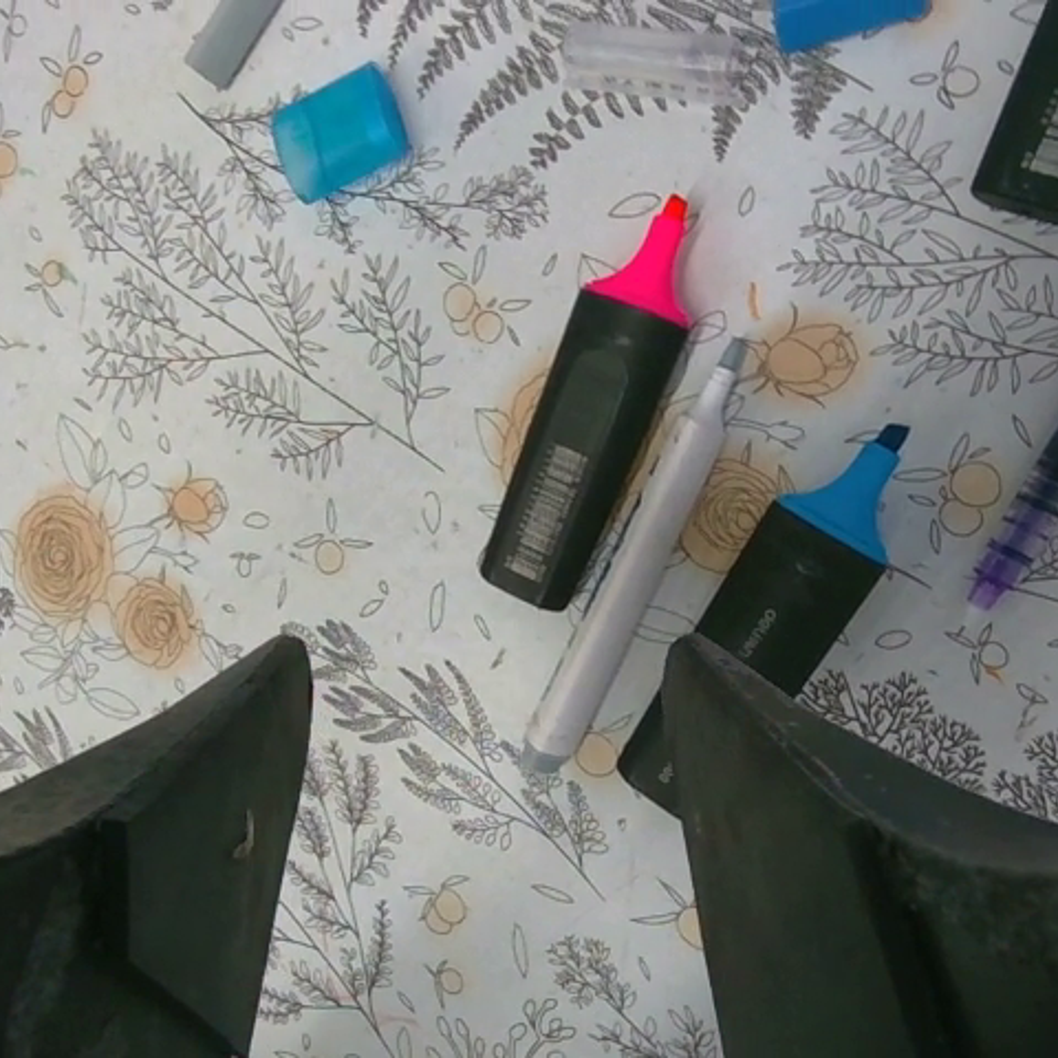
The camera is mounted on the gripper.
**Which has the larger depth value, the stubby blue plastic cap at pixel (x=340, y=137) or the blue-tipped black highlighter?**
stubby blue plastic cap

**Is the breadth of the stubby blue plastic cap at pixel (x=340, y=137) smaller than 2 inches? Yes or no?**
yes

